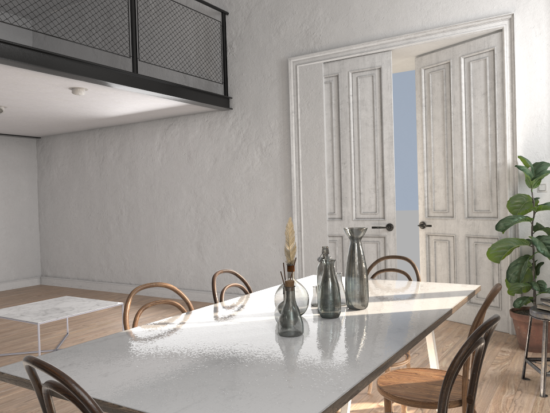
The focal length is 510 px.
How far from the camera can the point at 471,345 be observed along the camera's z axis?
1496 millimetres

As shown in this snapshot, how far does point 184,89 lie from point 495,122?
3252 mm

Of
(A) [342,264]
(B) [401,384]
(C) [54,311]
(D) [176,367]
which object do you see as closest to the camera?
(D) [176,367]

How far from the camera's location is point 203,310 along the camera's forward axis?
247 cm

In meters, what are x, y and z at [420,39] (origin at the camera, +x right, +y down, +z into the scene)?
(1.45, -1.67, 5.06)

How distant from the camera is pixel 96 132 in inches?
305

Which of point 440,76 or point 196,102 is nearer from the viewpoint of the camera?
point 440,76

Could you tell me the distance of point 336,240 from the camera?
567 centimetres

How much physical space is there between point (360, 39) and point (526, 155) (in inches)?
81.5

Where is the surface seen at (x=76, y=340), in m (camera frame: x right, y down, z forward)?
(-1.93, 1.30, 4.95)

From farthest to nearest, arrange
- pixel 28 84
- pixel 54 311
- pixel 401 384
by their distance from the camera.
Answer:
pixel 28 84, pixel 54 311, pixel 401 384

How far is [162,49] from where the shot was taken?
6.97 metres

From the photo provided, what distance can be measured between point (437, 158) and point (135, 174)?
4215mm

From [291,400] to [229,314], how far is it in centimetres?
106

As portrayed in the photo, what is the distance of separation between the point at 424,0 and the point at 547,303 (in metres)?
3.18

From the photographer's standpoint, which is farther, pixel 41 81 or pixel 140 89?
pixel 140 89

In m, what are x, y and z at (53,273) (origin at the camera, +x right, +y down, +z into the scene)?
(-3.66, 1.10, 8.43)

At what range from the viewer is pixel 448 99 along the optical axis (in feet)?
17.1

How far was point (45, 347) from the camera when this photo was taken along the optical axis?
15.5 ft

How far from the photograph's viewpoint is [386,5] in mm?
5242

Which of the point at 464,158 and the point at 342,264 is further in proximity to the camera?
the point at 342,264

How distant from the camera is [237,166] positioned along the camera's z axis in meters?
6.33

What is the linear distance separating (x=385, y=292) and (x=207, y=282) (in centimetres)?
416
